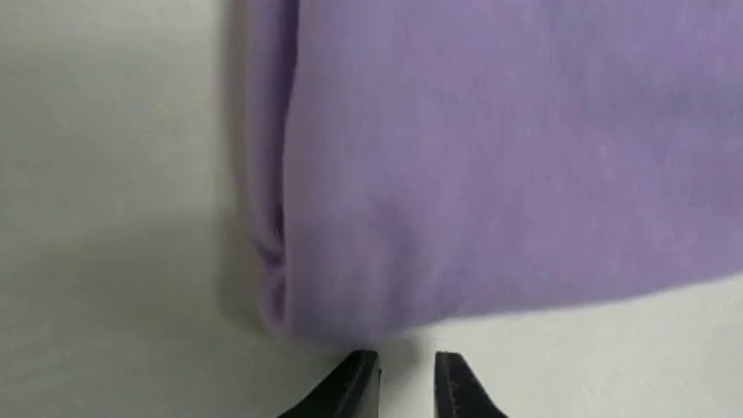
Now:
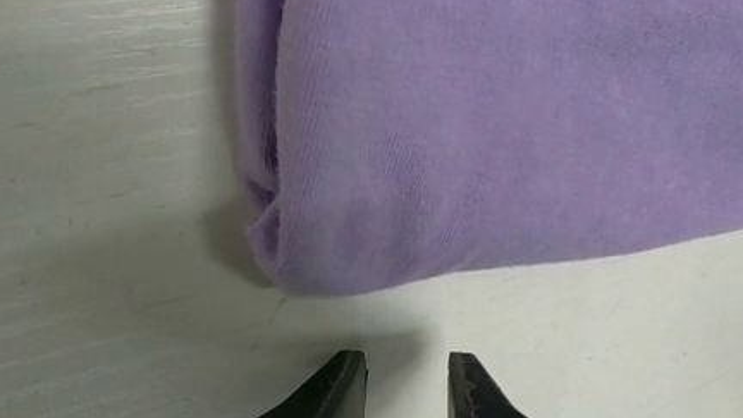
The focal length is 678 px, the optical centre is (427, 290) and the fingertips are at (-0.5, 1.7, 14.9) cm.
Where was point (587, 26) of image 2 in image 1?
[575, 97]
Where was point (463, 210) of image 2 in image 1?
[457, 267]
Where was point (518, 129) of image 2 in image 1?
[510, 191]
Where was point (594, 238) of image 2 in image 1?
[585, 287]
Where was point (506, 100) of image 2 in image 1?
[498, 167]
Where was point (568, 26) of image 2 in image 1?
[557, 98]
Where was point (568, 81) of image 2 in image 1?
[558, 146]
